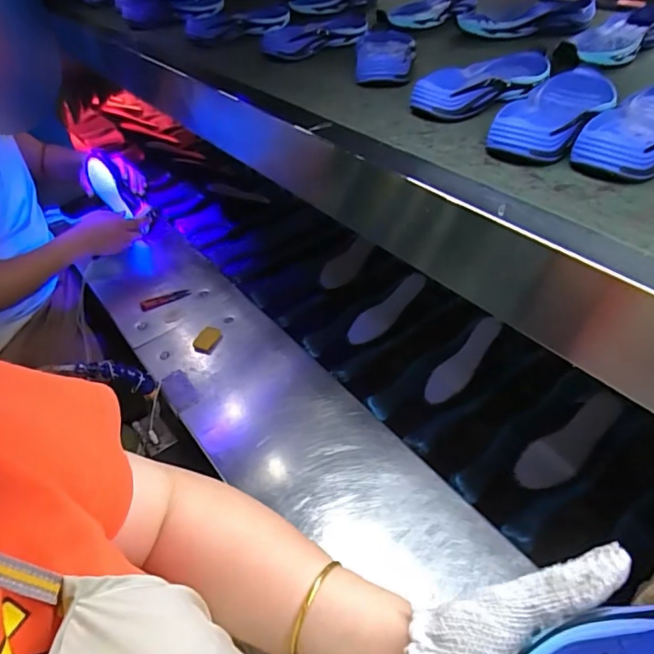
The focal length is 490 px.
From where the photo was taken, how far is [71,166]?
4.048 ft

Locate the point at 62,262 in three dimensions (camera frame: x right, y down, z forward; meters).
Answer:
(-0.550, -0.133, 1.011)

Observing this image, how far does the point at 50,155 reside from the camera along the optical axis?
1234mm

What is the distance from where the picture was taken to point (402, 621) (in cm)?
28.4

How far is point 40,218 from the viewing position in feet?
3.755

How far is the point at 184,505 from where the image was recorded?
1.083ft

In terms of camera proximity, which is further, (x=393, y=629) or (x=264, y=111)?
(x=264, y=111)

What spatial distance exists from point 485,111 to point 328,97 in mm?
212

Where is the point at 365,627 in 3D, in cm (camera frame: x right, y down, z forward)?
(2.2, 17.3, 28.4)

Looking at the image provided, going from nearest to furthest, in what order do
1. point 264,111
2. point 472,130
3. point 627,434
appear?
point 472,130 → point 264,111 → point 627,434

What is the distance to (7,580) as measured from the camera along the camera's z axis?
6.89 inches

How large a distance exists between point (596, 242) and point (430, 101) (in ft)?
0.902

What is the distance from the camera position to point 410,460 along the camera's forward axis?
0.717m

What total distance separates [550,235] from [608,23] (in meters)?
0.588

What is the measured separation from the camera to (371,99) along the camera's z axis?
64.1cm

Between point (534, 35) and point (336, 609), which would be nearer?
point (336, 609)

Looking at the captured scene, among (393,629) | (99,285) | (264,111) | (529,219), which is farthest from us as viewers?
(99,285)

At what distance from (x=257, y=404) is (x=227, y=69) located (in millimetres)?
541

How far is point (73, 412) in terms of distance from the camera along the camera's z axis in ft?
0.936

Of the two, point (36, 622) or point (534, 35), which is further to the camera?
point (534, 35)

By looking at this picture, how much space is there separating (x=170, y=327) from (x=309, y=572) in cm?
74.1

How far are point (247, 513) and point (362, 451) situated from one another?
410 millimetres

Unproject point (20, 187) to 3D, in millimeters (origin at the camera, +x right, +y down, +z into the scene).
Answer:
(-668, -304, 1057)
